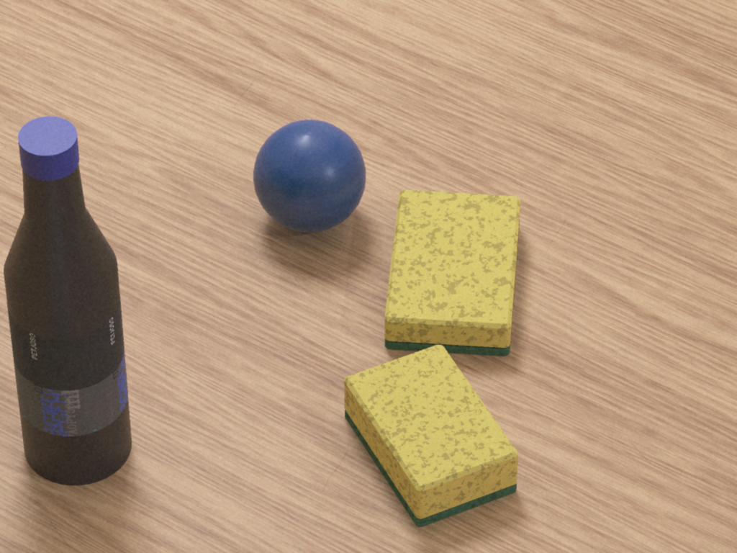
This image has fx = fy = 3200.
the spot at pixel [655, 200]/the bottle at pixel [65, 318] closer to camera - The bottle at pixel [65, 318].
the ball at pixel [309, 176] depth (from camera) - 1.86 meters.
d(the sponge at pixel [453, 273], the ball at pixel [309, 176]) - 0.10 meters.
the sponge at pixel [453, 273] distance to camera - 1.84 meters.
camera-to-spot at pixel [506, 207] distance - 1.88 meters.
the spot at pixel [663, 127] vs the spot at pixel [16, 296] closest - The spot at pixel [16, 296].
measured depth of the spot at pixel [12, 218] - 1.91 meters.
